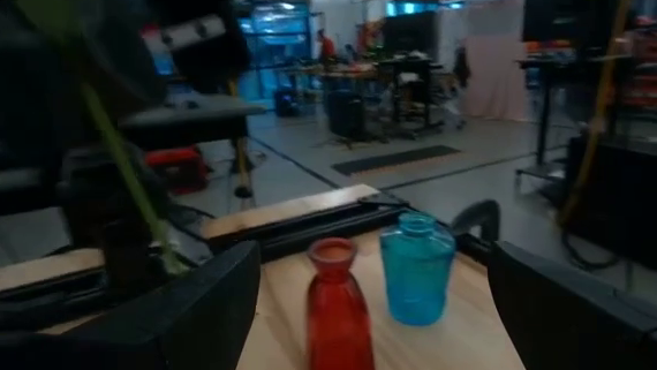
Query: How wide is the blue vase at 416,242, for grasping purposes (cm)?
Result: 5.9cm
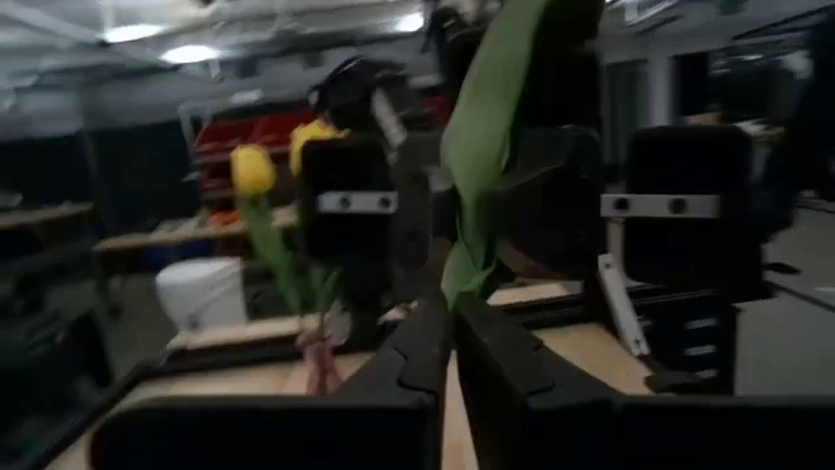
Query: How wide is the yellow tulip at 253,171, for grasping purposes (cm)?
Result: 3.9cm
